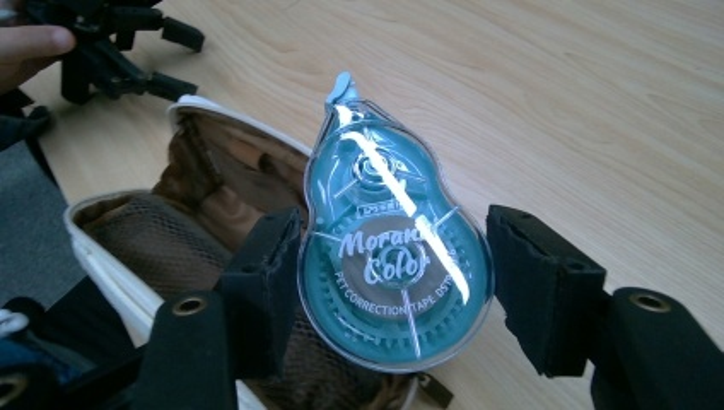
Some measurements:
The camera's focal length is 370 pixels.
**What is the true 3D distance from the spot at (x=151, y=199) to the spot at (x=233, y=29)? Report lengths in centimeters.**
26.9 centimeters

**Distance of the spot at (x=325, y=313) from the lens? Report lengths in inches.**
3.1 inches

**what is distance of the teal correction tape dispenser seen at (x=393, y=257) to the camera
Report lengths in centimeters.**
7.8 centimeters

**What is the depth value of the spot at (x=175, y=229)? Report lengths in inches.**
8.9 inches

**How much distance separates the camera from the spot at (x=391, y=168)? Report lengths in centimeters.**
8.7 centimeters

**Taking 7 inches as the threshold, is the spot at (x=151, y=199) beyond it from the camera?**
yes

